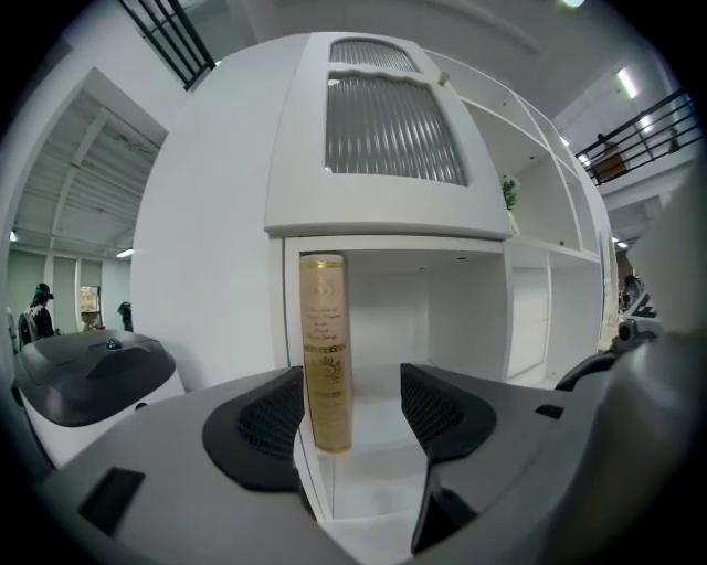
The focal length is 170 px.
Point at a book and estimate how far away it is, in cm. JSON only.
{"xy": [326, 354], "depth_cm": 15.0}
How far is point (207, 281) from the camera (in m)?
0.465
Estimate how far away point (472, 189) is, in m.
0.164
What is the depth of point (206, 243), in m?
0.469
